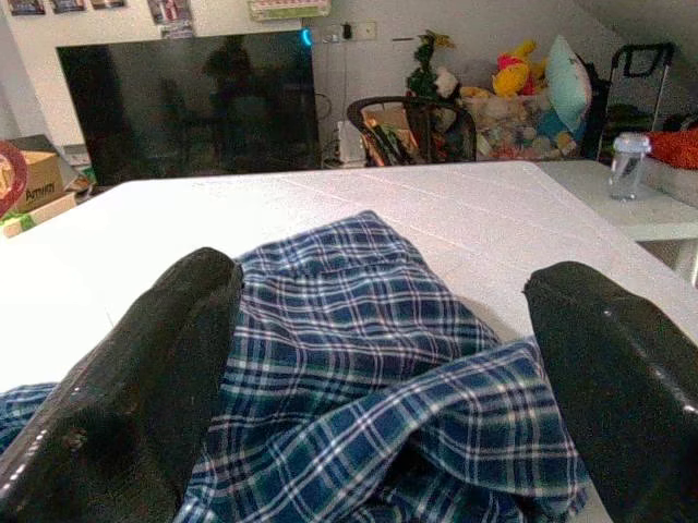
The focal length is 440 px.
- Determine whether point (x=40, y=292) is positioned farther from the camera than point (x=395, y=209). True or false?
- False.
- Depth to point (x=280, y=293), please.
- 0.222 m.
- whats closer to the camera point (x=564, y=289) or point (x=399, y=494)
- Point (x=564, y=289).
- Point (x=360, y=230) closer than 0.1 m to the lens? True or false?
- False.
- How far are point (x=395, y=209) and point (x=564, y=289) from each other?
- 0.518 m.
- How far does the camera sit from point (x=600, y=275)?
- 0.088 m.
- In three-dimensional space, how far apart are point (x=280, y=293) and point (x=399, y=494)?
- 0.104 m.
